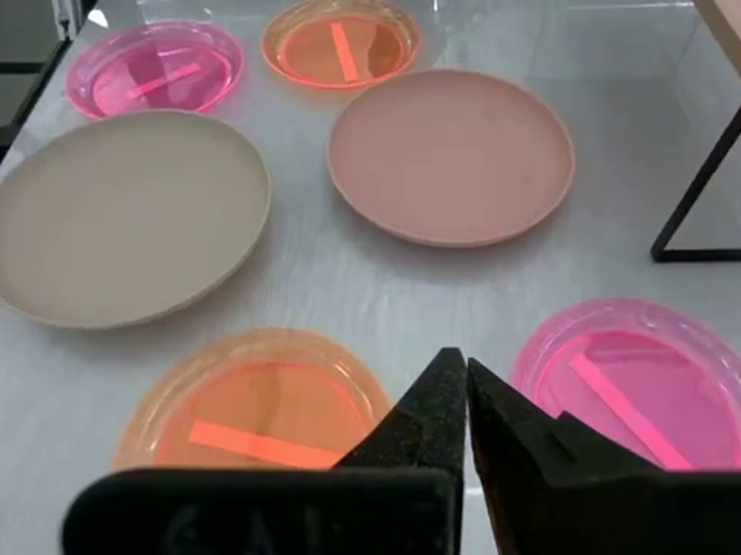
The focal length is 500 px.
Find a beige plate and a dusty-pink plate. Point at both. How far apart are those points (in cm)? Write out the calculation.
Beige plate: pixel (125, 216), depth ≈ 36.6 cm
Dusty-pink plate: pixel (453, 148), depth ≈ 41.7 cm
Gap in the image plane ≈ 25.3 cm
Depth gap = 41.7 − 36.6 = 5.1 cm
Straight-line distance = √(gap in the image plane² + depth gap²) = √(25.3² + 5.1²) = 25.8 cm
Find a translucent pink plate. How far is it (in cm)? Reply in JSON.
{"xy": [624, 364], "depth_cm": 31.6}
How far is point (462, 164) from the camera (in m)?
0.407
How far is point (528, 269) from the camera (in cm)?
35.8
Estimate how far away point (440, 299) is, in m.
0.343
